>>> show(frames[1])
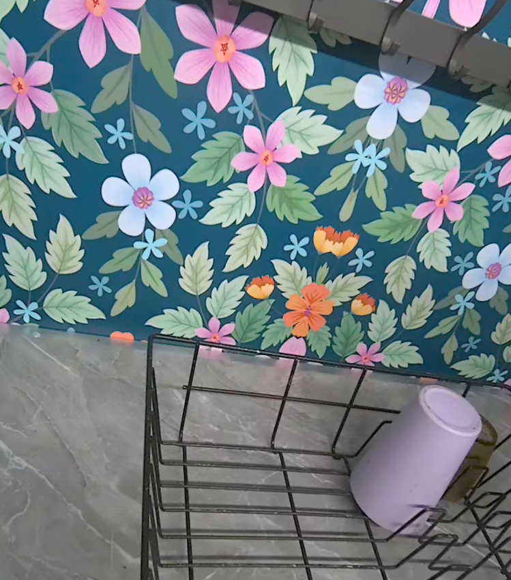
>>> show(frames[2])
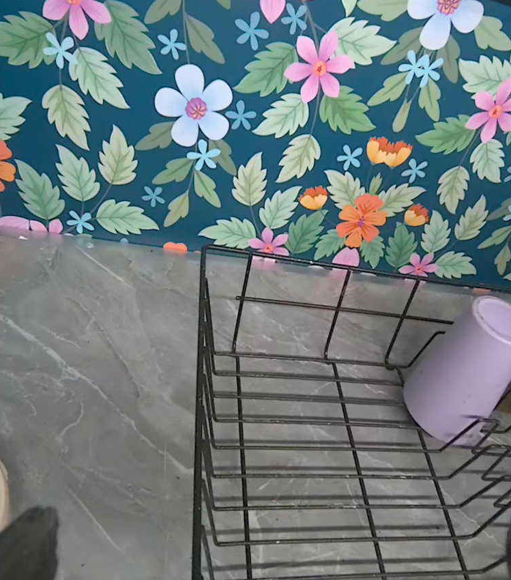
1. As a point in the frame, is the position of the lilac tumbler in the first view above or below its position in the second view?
below
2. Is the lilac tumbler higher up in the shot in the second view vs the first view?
yes
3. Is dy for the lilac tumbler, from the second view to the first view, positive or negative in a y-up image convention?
negative
